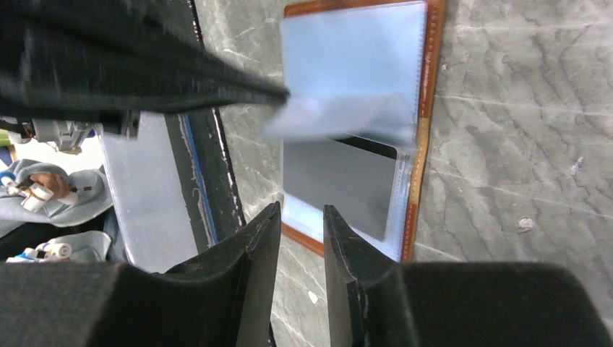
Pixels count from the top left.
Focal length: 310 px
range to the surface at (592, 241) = 11.4 cm
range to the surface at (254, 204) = 27.6 cm
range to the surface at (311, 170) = 21.5 cm
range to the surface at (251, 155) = 26.5 cm
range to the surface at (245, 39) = 24.2 cm
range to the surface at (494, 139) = 13.1 cm
